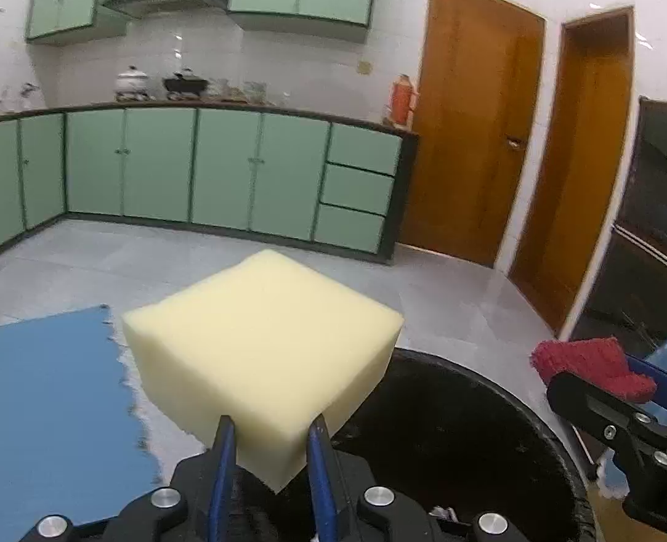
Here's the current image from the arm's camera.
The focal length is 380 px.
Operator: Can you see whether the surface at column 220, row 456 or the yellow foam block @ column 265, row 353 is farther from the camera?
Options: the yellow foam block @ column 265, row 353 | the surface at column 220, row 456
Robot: the yellow foam block @ column 265, row 353
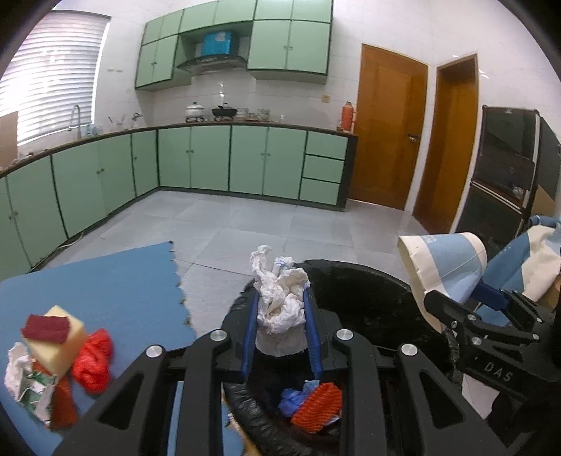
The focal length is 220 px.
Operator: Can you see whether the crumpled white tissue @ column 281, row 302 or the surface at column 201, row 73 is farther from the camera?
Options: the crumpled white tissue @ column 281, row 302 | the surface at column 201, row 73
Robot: the surface at column 201, row 73
